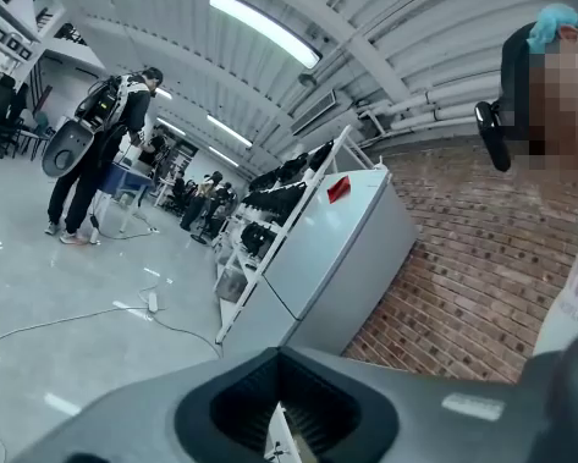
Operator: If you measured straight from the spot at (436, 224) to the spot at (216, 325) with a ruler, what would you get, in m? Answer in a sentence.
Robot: Going straight from the spot at (436, 224) to the spot at (216, 325) covers 1.917 m.
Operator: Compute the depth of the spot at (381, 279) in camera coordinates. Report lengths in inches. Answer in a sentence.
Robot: The depth of the spot at (381, 279) is 40.4 in.
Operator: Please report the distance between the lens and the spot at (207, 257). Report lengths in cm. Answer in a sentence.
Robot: The distance from the camera to the spot at (207, 257) is 312.6 cm.
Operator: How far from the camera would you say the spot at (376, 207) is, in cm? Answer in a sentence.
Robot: The depth of the spot at (376, 207) is 87.9 cm.
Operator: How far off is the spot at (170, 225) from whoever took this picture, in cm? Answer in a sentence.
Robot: In this image, the depth of the spot at (170, 225) is roughly 355.2 cm.
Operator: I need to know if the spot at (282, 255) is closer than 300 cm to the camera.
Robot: yes
